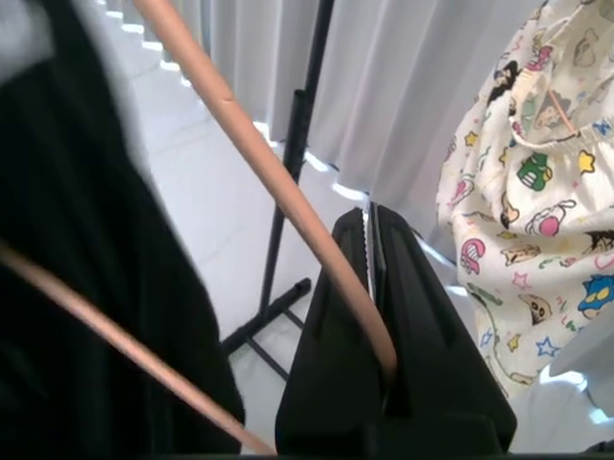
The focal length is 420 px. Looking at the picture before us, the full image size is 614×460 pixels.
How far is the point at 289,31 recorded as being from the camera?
4.834 feet

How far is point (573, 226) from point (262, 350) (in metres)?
0.960

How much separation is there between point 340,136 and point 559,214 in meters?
1.336

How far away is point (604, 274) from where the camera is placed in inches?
13.86

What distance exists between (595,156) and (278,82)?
4.593 feet

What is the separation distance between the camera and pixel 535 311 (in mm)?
450

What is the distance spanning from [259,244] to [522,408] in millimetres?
968

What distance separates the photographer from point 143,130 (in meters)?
1.714

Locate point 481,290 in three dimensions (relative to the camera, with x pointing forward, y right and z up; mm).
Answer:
(530, 230, -79)

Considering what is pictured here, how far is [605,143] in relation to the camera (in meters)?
0.353

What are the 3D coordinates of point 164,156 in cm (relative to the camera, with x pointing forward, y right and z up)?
(164.2, -55.0, 28.9)

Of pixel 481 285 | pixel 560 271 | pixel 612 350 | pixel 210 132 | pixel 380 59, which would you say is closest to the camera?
pixel 560 271

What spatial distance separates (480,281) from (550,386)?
993mm

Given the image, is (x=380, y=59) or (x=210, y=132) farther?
(x=210, y=132)

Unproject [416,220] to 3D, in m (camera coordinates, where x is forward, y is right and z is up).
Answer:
(1.553, 0.419, 0.040)

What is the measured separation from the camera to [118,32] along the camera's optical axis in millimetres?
2174

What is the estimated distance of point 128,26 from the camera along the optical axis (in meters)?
2.179

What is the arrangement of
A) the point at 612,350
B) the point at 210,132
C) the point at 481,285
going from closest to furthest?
the point at 481,285
the point at 612,350
the point at 210,132

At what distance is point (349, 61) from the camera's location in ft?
4.801

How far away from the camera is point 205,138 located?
174.7 cm

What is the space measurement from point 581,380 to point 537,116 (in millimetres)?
1100

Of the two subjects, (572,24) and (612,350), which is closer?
(572,24)
